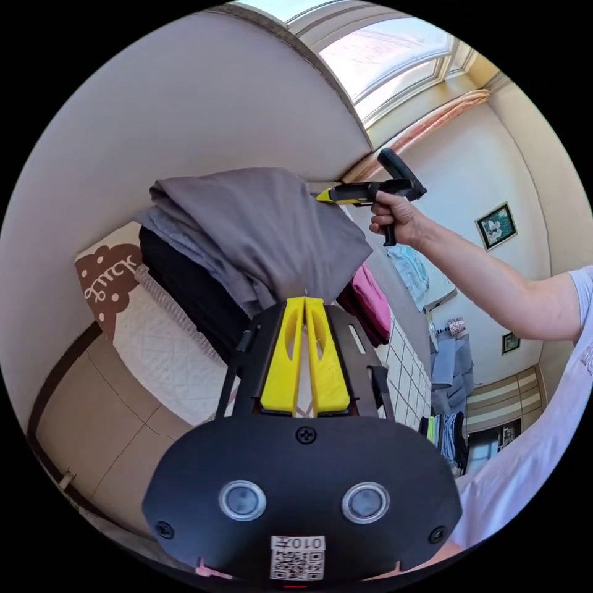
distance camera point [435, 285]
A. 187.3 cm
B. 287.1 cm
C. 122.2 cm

A

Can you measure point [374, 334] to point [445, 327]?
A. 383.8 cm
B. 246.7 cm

B

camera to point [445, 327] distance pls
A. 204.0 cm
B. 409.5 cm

A

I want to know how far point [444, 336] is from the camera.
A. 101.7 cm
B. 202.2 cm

B

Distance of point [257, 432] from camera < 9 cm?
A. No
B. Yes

B

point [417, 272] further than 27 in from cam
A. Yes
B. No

A

